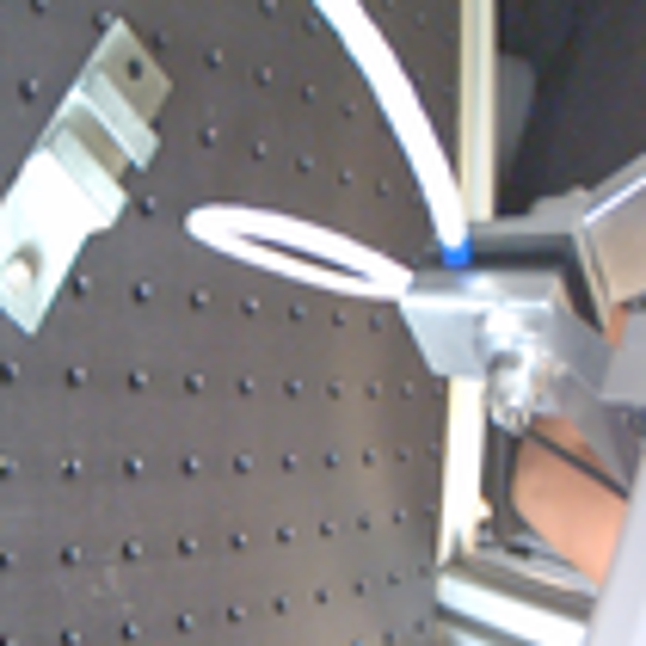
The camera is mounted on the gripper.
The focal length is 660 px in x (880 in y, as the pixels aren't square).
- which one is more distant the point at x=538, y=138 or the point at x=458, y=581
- the point at x=538, y=138
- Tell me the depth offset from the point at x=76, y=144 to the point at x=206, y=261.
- ~6.4 cm
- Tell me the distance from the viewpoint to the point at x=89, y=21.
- ~21.8 cm
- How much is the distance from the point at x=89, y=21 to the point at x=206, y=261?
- ~8.3 cm
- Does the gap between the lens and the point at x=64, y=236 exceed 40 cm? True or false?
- false
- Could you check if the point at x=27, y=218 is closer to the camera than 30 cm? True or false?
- true
